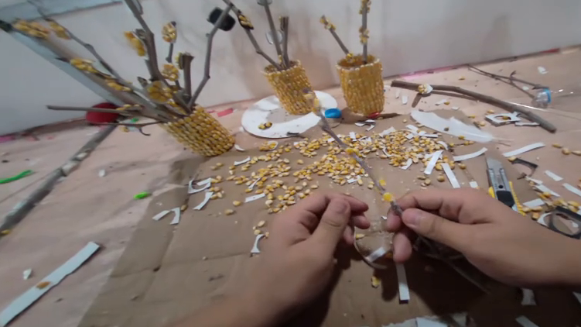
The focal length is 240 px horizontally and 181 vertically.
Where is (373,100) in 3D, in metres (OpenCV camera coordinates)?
(0.146, -0.149, 0.406)

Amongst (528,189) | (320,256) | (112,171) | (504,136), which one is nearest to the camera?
(320,256)

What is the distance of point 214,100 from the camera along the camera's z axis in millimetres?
646

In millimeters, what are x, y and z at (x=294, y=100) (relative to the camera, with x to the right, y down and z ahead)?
(11, -164, 477)

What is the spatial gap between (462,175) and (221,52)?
567 millimetres

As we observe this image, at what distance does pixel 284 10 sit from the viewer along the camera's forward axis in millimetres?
462

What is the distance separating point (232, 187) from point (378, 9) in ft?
1.70

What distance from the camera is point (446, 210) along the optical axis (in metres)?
0.17

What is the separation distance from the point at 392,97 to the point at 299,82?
192 millimetres

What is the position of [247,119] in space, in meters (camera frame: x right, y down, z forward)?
(-0.085, -0.128, 0.559)

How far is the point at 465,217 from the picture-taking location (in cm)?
15.8

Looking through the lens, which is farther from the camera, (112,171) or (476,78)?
(112,171)

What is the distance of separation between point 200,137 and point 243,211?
188 millimetres

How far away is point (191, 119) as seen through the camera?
426 millimetres

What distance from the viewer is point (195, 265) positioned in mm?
345

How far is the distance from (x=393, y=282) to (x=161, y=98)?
359 millimetres

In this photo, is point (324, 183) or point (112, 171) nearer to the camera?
point (324, 183)

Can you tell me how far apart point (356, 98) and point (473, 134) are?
8.31 inches

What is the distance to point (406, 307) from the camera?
21.7 cm

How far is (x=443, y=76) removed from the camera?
459 millimetres

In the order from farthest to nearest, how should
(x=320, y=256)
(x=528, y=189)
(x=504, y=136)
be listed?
(x=504, y=136), (x=528, y=189), (x=320, y=256)

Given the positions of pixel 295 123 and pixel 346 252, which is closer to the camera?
pixel 346 252

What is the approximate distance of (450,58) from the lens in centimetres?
46.1
